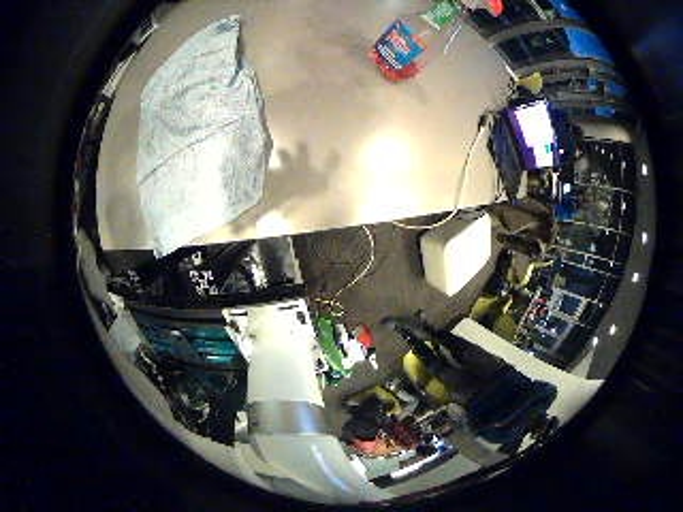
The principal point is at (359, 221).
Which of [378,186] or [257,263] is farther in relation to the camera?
[257,263]

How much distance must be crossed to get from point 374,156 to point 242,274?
63.9 cm

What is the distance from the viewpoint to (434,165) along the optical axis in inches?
13.65

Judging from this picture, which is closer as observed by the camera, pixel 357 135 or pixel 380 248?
pixel 357 135

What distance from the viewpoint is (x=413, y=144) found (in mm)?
318

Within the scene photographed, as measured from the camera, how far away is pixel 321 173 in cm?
25.6

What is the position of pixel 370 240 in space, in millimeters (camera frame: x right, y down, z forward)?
(45, 184, 1129)

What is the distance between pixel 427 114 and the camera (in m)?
0.327

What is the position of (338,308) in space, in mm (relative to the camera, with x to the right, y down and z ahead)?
(-194, 712, 1098)

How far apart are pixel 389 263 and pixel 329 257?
0.484 metres

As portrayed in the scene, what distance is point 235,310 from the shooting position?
168 mm

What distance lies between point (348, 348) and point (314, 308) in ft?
1.292

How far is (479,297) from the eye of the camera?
2.006 m

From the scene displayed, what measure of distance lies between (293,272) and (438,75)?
0.834 meters

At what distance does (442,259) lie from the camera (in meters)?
1.032

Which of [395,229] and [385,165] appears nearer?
[385,165]

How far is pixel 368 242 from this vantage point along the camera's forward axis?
1125mm

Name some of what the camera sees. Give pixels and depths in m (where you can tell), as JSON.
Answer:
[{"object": "lit monitor", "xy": [530, 133]}, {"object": "crumpled light grey cloth", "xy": [203, 129]}, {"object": "beige table", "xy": [363, 150], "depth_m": 0.279}, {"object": "white box", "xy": [455, 257], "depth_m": 1.020}]
